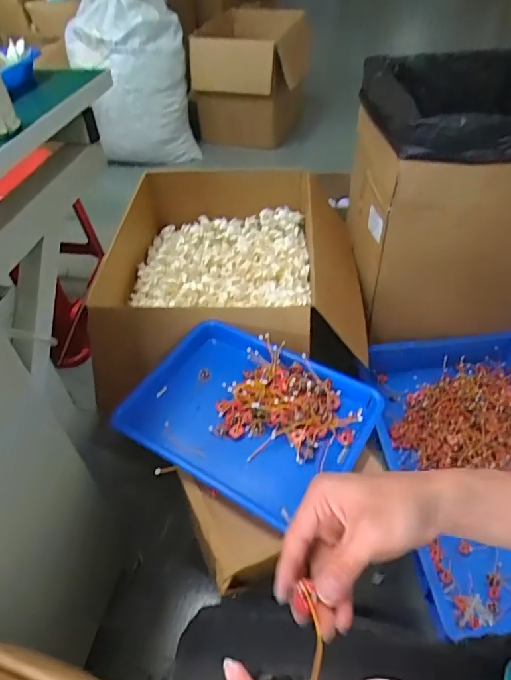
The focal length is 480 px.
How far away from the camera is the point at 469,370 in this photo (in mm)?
1136

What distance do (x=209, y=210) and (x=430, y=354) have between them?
28.56 inches

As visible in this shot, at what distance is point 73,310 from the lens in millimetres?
1205

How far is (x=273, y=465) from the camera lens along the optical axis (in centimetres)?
65.5

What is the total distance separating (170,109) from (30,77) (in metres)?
1.347

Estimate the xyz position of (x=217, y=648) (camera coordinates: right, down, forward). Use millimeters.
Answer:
(-38, 310, 483)

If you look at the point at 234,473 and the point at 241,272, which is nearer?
the point at 234,473

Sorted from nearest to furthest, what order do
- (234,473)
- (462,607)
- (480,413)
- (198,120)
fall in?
(234,473)
(462,607)
(480,413)
(198,120)

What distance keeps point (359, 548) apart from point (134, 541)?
0.662m

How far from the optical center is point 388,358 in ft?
3.671

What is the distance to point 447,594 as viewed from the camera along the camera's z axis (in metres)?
0.809

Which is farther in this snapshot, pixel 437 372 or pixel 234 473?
pixel 437 372

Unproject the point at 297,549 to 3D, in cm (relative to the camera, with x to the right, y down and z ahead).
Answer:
(3.0, 14.8, 33.9)

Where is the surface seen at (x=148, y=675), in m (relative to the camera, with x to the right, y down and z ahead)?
(-0.170, 0.536, 0.768)

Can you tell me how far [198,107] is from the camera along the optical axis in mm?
2027

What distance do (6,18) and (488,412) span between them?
2335 mm

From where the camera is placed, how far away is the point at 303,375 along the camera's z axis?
2.409 ft

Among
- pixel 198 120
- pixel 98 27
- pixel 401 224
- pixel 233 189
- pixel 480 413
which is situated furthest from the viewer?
pixel 198 120

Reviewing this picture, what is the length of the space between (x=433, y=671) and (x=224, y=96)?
1907 mm

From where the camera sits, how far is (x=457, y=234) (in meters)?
0.973

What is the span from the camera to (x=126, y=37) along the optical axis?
1688mm

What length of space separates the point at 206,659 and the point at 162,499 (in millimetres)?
485

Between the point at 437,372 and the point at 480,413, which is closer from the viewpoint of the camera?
the point at 480,413
